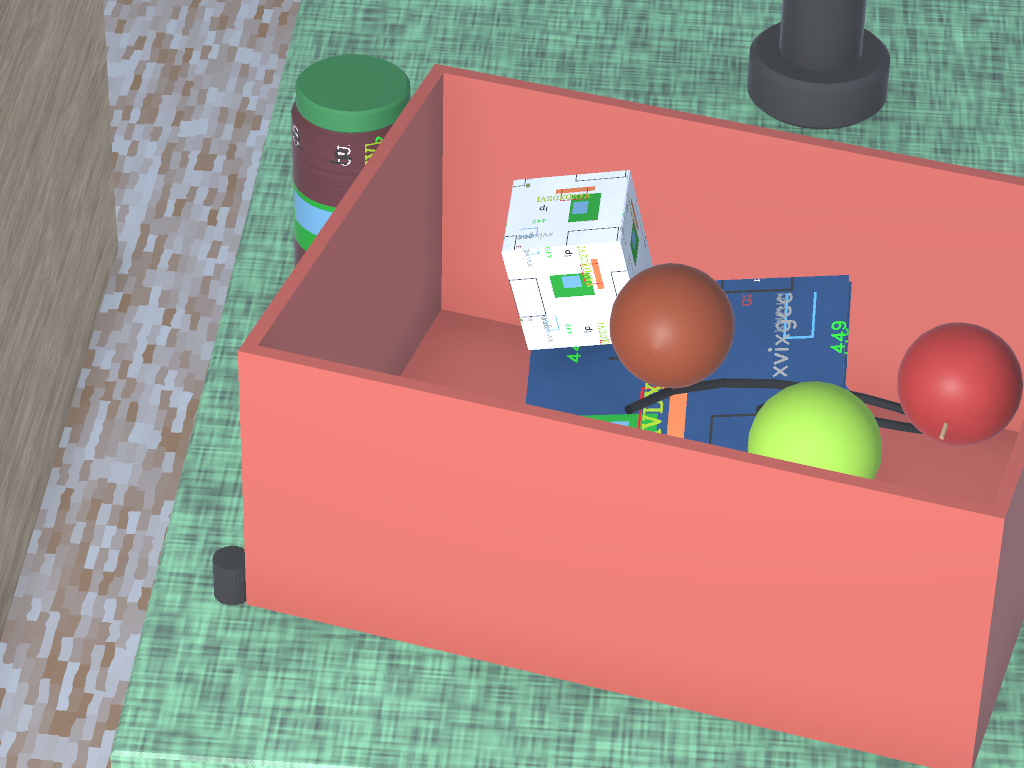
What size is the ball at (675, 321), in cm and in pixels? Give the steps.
Physical size ≈ 6.5 cm
Opposite edges: (628, 370), (715, 282)
Size in pixels = √((715 − 628)² + (370 − 282)²) = 124 px
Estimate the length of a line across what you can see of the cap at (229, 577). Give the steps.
Physical size ≈ 3.1 cm
Opposite edges: (228, 546), (230, 604)
Size in pixels = √((230 − 228)² + (604 − 546)²) = 58 px
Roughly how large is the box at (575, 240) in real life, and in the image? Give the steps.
Physical size ≈ 9.6 cm
Opposite edges: (570, 175), (584, 345)
Size in pixels = √((584 − 570)² + (345 − 175)²) = 171 px
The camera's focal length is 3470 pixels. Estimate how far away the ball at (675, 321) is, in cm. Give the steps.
Depth = focal length × physical size / size in pixels = 3470 × 6.5 / 124 = 181.9 cm
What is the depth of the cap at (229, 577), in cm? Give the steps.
Depth = focal length × physical size / size in pixels = 3470 × 3.1 / 58 = 185.5 cm
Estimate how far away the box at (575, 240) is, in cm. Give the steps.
Depth = focal length × physical size / size in pixels = 3470 × 9.6 / 171 = 194.8 cm
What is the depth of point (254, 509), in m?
1.84
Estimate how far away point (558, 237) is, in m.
1.91
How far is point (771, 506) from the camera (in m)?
1.72
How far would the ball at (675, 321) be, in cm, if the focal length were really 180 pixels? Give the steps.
Depth = focal length × physical size / size in pixels = 180 × 6.5 / 124 = 9.4 cm
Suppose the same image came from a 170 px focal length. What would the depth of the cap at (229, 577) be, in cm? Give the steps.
Depth = focal length × physical size / size in pixels = 170 × 3.1 / 58 = 9.1 cm
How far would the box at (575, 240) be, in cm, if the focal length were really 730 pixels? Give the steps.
Depth = focal length × physical size / size in pixels = 730 × 9.6 / 171 = 41.0 cm
